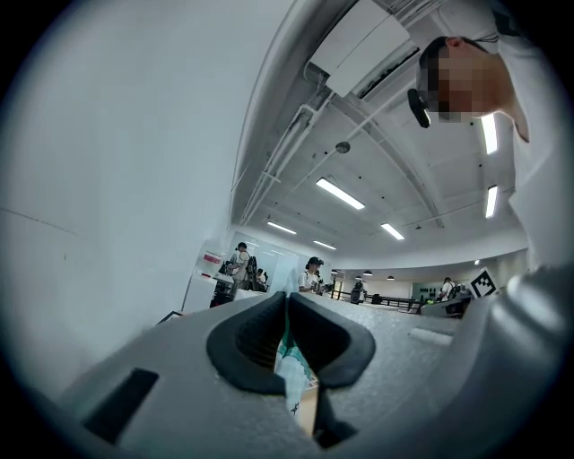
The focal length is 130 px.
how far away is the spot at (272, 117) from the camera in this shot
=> 1842 millimeters or so.
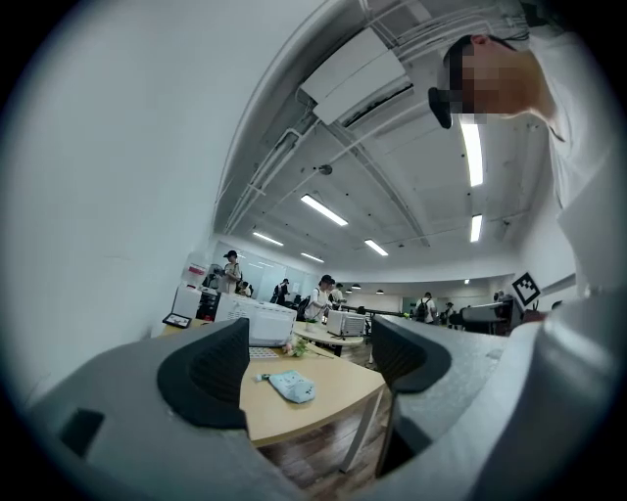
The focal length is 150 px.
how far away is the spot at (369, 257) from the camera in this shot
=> 6074 millimeters or so.
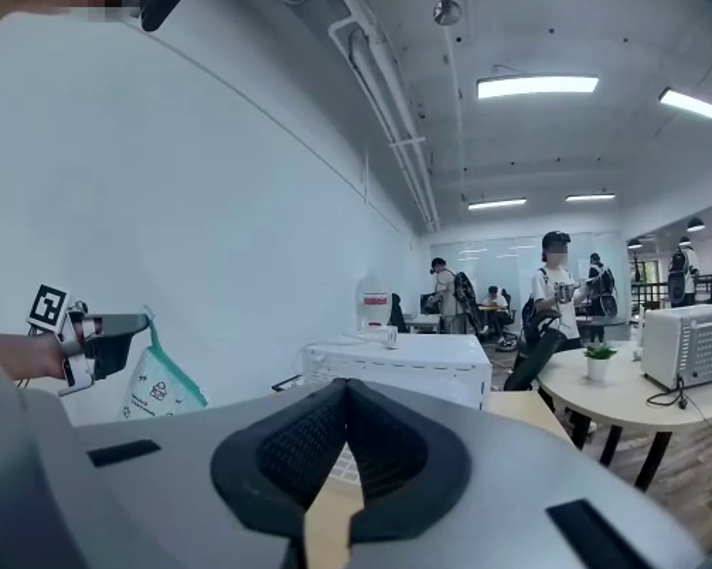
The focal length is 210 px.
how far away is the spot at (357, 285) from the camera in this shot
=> 1925 millimeters or so.
